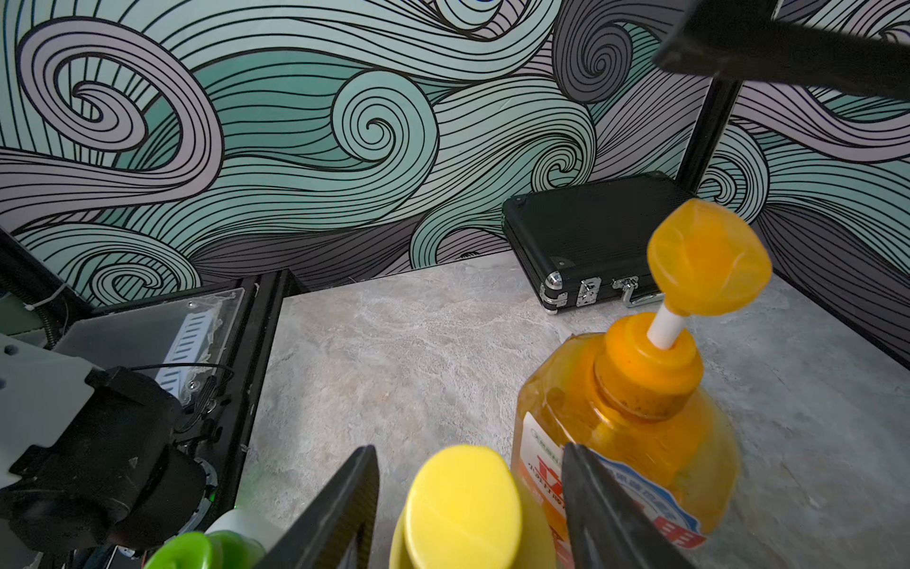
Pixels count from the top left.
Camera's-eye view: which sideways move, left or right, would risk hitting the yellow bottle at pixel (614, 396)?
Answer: right
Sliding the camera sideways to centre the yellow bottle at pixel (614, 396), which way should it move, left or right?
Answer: right
